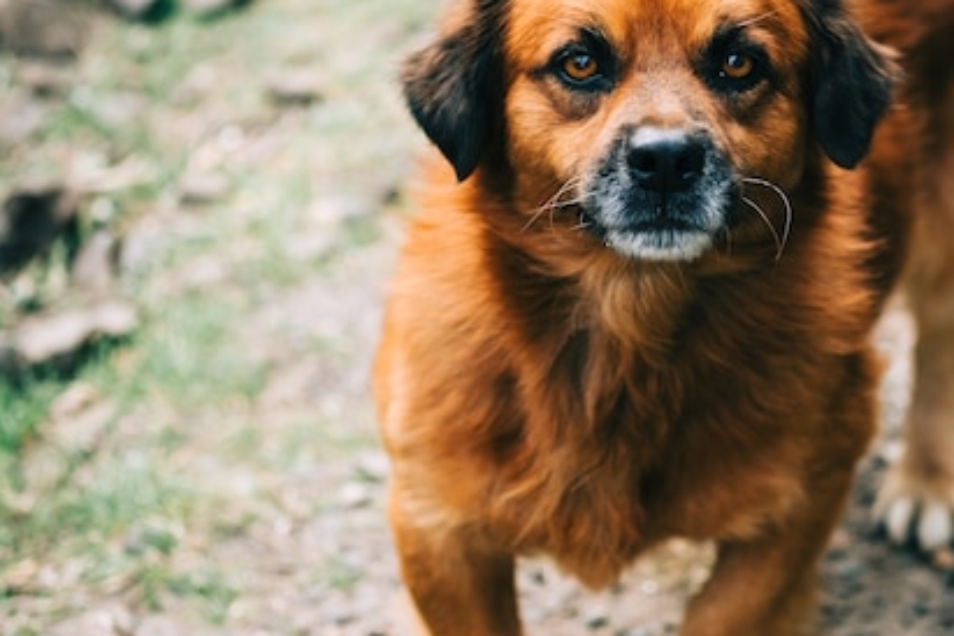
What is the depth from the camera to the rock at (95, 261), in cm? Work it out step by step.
Opposite edges: (99, 230), (99, 293)
Real size across the view ≈ 17.8 cm
Size in pixels = 293 - 230 = 63 px
Focal length ≈ 1590 px
Depth = focal length × real size / size in pixels = 1590 × 17.8 / 63 = 449.2 cm
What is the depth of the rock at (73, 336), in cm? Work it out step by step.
Opposite edges: (12, 346), (137, 322)
Real size across the view ≈ 33.5 cm
Size in pixels = √((137 - 12)² + (346 - 322)²) = 127 px
Depth = focal length × real size / size in pixels = 1590 × 33.5 / 127 = 419.4 cm
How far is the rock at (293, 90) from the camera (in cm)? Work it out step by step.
Opposite edges: (265, 89), (321, 91)
Real size across the view ≈ 18.5 cm
Size in pixels = √((321 - 265)² + (91 - 89)²) = 56 px
Depth = focal length × real size / size in pixels = 1590 × 18.5 / 56 = 525.3 cm
